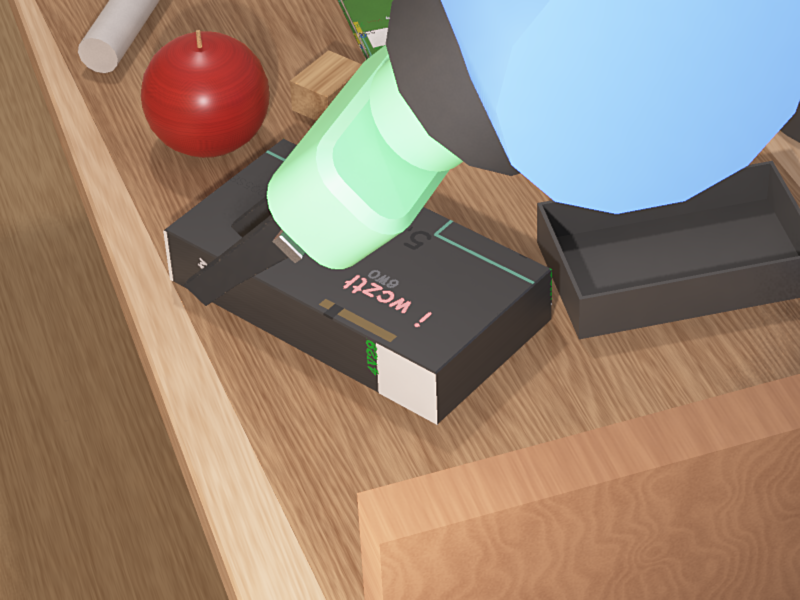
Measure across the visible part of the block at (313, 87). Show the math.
True size ≈ 4.1 cm
Edges: (295, 110), (339, 55)
Size in the image = sqrt((339 - 295)^2 + (110 - 55)^2) = 70 px
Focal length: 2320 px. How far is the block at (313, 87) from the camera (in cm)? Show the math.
Distance = focal length * true size / size in the image = 2320 * 4.1 / 70 = 135.9 cm
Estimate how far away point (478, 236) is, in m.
1.189
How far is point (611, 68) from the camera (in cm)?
73.9
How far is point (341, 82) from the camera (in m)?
1.314
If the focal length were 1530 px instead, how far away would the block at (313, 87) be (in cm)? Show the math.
Distance = focal length * true size / size in the image = 1530 * 4.1 / 70 = 89.6 cm
